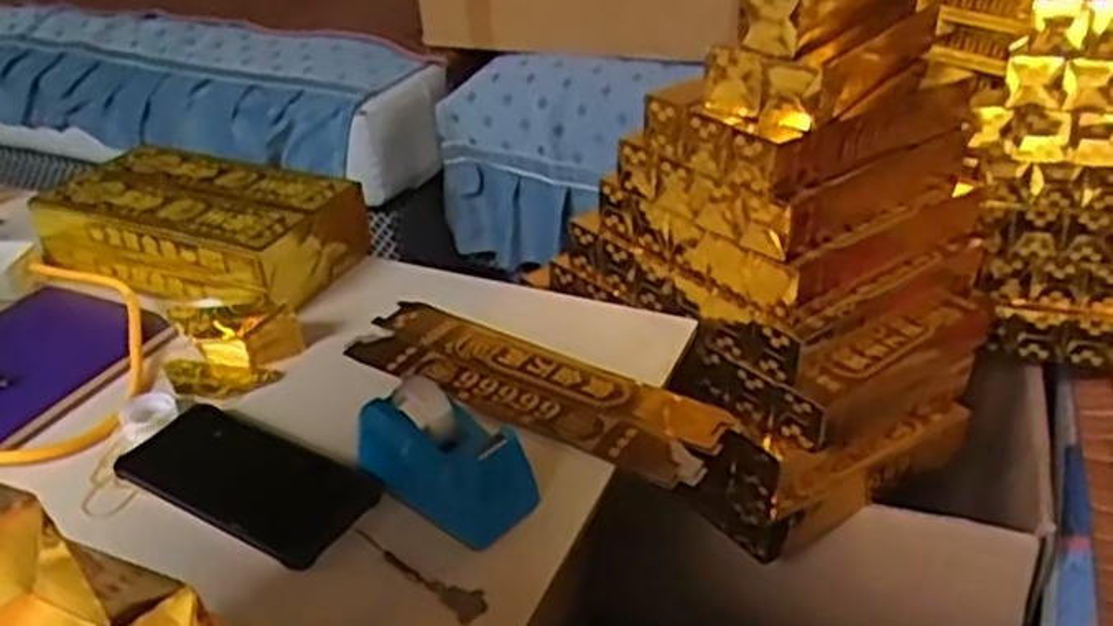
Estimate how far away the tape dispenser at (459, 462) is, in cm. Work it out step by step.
Edges: (364, 404), (529, 514)
True size ≈ 11.7 cm
Size in pixels = √((529 - 364)² + (514 - 404)²) = 198 px
Focal length ≈ 970 px
Distance from the camera = focal length · true size / size in pixels = 970 · 11.7 / 198 = 57.3 cm
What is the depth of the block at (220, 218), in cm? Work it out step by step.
Edges: (29, 201), (365, 256)
True size ≈ 29.5 cm
Size in pixels = √((365 - 29)² + (256 - 201)²) = 340 px
Distance from the camera = focal length · true size / size in pixels = 970 · 29.5 / 340 = 84.2 cm
